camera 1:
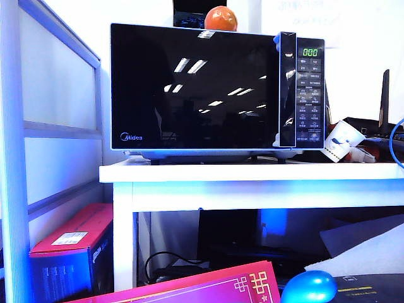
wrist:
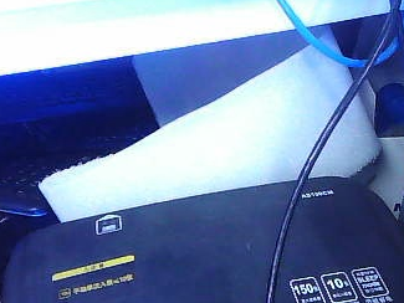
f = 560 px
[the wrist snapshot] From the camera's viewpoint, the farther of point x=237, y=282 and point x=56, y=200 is point x=56, y=200.
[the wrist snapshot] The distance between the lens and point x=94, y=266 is 18.0 inches.
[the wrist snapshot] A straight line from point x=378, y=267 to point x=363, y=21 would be 7.5 inches long.
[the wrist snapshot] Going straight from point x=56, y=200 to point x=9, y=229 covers 2.3 inches.
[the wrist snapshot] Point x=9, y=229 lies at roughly 20.8 inches from the camera.
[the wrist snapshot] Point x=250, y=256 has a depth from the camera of 18.1 inches.
